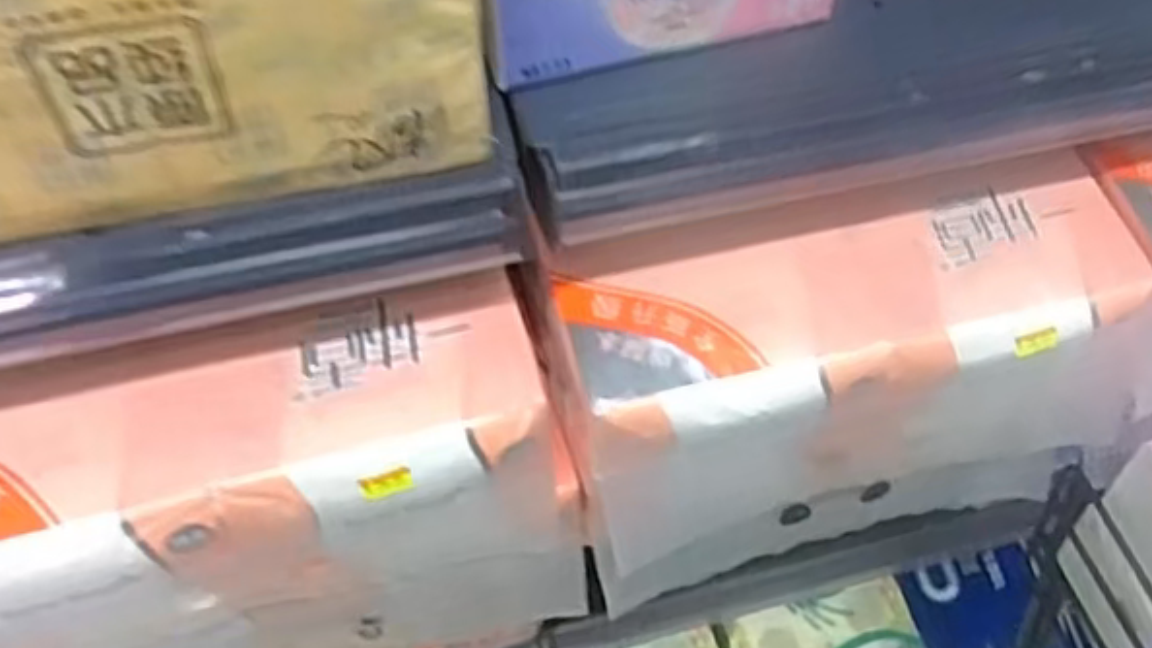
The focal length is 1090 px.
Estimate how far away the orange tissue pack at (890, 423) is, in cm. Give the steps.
Opposite edges: (582, 405), (1150, 288)
True span ~ 30.8 cm
Span in pixels = sqrt((1150 - 582)**2 + (405 - 288)**2) = 580 px
Depth = focal length * true span / span in pixels = 1090 * 30.8 / 580 = 57.9 cm
